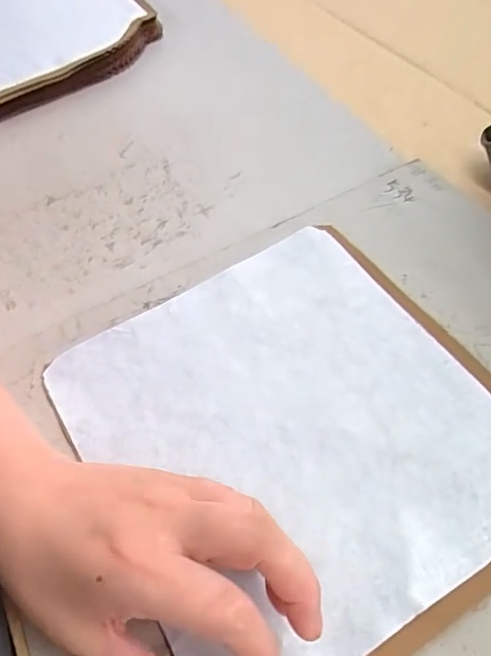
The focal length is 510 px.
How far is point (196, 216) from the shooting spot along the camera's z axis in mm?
391

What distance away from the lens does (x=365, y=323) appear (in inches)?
12.62

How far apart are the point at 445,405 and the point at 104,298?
0.22m

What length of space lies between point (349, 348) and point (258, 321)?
0.06 meters

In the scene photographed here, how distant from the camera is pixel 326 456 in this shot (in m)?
0.27

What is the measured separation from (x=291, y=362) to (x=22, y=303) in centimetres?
18.9

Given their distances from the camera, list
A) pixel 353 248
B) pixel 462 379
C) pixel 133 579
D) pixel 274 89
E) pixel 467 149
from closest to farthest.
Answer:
pixel 133 579 → pixel 462 379 → pixel 353 248 → pixel 467 149 → pixel 274 89

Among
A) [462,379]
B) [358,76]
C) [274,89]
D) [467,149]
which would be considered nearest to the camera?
[462,379]

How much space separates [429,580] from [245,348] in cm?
15.7

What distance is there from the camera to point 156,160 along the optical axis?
42.8 cm

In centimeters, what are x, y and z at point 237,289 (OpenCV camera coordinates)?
(-0.6, -2.5, 34.3)

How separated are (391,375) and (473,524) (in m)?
0.09

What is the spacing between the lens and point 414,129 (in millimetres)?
450

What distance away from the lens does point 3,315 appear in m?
0.34

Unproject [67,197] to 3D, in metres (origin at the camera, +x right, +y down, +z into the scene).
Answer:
(-0.141, -0.102, 0.408)

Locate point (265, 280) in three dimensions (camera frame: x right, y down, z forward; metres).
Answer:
(0.013, -0.031, 0.346)

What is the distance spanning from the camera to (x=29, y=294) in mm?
349

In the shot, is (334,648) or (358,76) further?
(358,76)

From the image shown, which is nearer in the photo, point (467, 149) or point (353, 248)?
point (353, 248)

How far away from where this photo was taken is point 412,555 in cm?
23.5

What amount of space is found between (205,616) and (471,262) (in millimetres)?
286

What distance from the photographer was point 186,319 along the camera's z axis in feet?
1.08

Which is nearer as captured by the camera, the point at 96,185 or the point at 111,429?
the point at 111,429
